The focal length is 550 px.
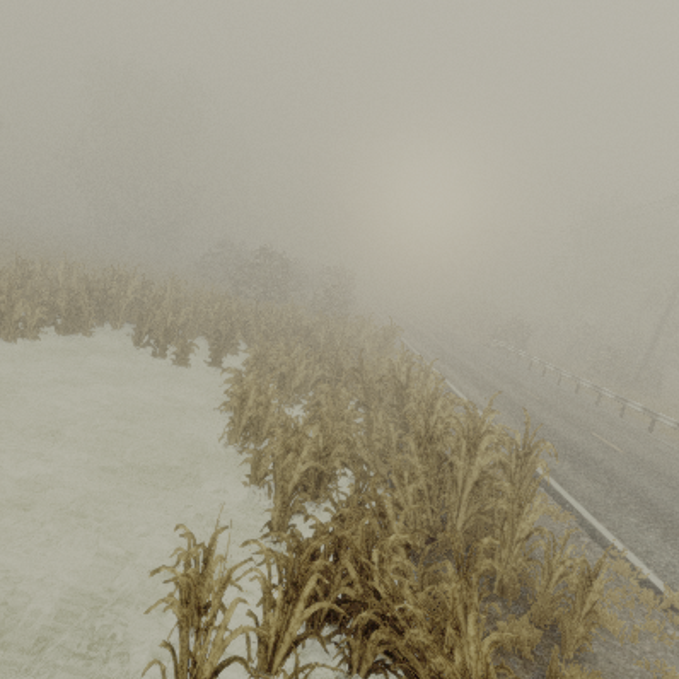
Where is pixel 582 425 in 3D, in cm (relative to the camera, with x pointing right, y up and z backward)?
(784, -279, -1833)

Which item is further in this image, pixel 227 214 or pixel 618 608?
pixel 227 214

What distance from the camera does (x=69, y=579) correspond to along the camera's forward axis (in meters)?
6.45

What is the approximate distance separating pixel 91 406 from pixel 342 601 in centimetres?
868

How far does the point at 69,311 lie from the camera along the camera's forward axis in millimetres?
15444

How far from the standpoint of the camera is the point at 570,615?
20.4 ft

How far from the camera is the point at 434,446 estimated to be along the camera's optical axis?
845 cm

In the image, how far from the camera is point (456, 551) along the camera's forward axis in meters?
5.43

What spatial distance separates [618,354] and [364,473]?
96.3ft

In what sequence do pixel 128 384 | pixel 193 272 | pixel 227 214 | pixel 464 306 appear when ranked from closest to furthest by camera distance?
pixel 128 384 → pixel 193 272 → pixel 464 306 → pixel 227 214

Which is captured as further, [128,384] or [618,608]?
[128,384]

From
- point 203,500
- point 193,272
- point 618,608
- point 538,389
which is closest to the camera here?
point 618,608

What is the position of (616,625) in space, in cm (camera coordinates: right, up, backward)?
(335, -348, -692)

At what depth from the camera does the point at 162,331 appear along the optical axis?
15.5 meters

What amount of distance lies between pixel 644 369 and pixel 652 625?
1142 inches

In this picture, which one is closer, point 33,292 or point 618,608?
point 618,608

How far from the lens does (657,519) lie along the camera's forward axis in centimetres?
1088

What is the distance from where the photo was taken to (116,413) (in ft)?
39.8

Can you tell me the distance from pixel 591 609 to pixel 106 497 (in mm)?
6847

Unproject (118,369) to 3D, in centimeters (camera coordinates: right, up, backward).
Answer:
(-629, -84, -1511)
